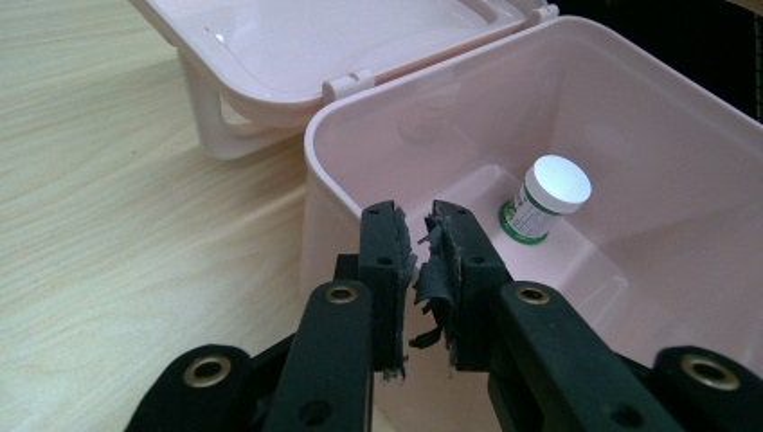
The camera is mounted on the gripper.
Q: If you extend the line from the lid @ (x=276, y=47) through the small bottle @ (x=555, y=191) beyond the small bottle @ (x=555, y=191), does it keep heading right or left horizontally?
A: right
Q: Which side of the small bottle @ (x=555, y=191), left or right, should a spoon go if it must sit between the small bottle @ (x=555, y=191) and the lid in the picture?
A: left
